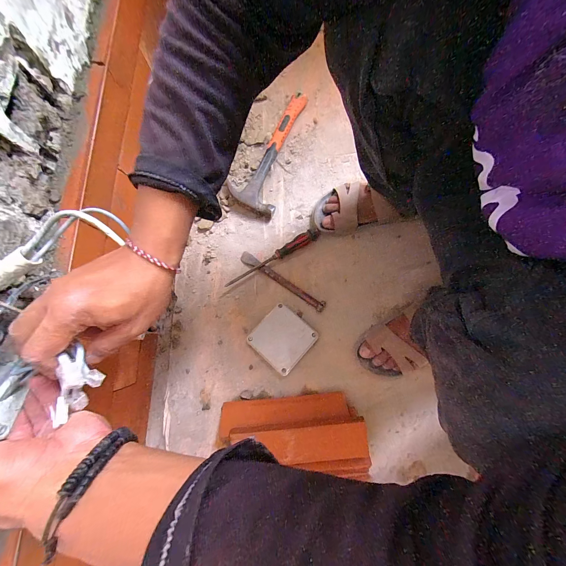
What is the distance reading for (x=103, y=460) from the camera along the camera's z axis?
0.548 feet

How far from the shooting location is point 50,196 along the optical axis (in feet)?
1.041

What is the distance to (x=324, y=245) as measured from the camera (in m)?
0.571

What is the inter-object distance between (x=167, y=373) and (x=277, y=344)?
0.754ft

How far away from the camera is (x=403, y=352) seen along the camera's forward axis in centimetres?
47.9

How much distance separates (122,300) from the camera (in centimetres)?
20.8

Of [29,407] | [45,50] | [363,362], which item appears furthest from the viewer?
[363,362]

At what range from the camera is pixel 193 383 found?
0.508m

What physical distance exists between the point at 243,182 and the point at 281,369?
0.415 metres

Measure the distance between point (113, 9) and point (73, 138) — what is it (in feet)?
0.789

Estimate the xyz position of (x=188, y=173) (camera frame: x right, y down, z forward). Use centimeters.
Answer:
(-7.8, -9.0, 21.0)

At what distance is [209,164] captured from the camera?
220 millimetres

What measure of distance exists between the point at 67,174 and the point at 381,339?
55.3 cm

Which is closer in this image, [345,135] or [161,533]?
[161,533]

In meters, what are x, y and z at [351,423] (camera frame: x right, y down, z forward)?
(0.115, 0.238, 0.433)

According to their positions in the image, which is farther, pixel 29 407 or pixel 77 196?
pixel 77 196

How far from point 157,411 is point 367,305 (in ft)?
1.557

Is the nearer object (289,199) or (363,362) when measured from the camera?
(363,362)

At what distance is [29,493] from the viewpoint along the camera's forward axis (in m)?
0.149

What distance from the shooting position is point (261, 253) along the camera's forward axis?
56.0cm

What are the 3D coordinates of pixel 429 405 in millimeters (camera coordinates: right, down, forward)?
(286, 238, 499)

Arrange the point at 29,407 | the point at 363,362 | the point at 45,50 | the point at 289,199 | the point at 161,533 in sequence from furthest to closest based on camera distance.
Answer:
1. the point at 289,199
2. the point at 363,362
3. the point at 45,50
4. the point at 29,407
5. the point at 161,533

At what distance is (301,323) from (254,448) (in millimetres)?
323
